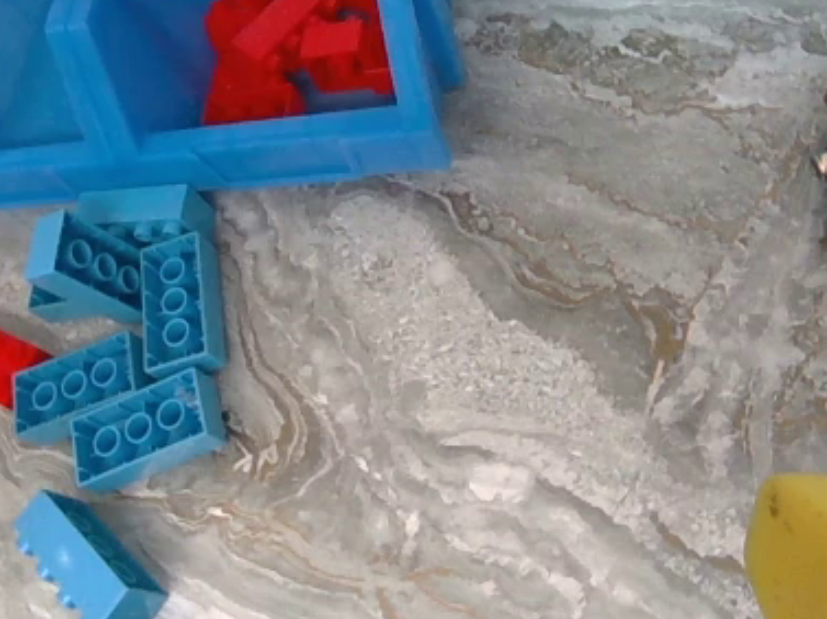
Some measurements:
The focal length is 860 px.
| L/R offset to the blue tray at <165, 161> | left by 7 centimeters |
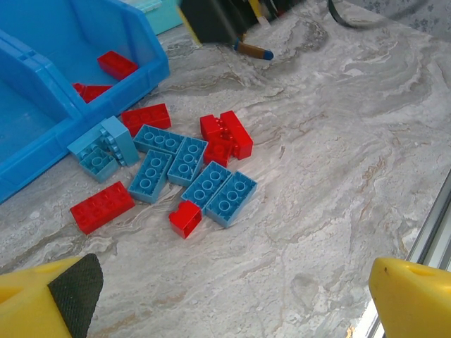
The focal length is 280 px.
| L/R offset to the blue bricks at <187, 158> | left by 6 centimeters |
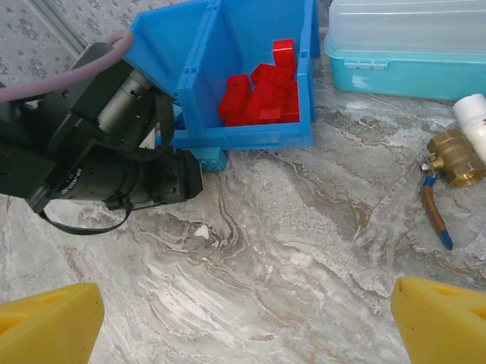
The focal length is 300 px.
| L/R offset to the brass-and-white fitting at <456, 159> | right by 22 centimeters |
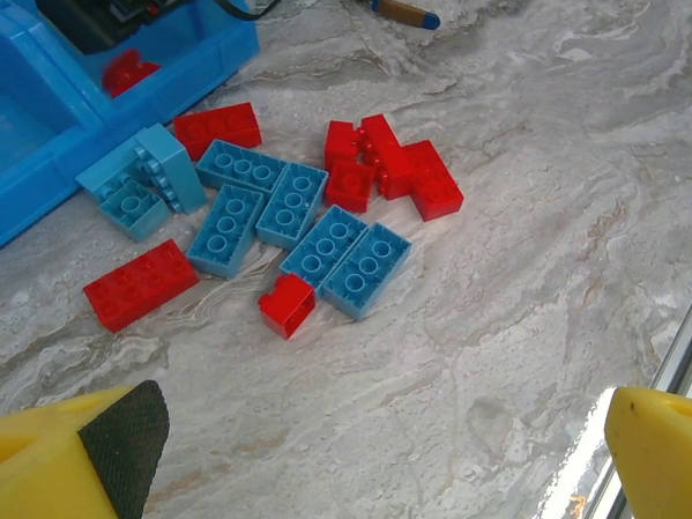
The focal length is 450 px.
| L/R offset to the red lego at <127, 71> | left by 21 centimeters |
